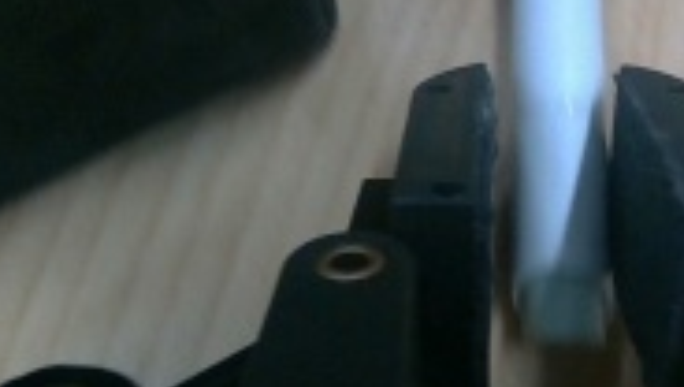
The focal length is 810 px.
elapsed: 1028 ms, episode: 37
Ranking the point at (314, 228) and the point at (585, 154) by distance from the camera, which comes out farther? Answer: The point at (314, 228)
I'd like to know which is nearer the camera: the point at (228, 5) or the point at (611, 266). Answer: The point at (611, 266)
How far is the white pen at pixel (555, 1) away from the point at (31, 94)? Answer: About 7.0 cm
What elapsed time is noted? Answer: 1028 ms
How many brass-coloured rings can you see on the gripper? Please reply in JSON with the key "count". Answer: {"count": 1}
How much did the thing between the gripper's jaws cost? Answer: The photo doesn't show a price, so I can't tell what it cost.
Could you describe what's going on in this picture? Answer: A close-up view shows a dark gripper with its two fingers on either side of a white, rod-shaped object. Beneath them is a pale surface with a wood-like grain, and a large dark shape fills the upper left corner. The image is rather blurry.
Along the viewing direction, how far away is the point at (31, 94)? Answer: About 11.2 cm
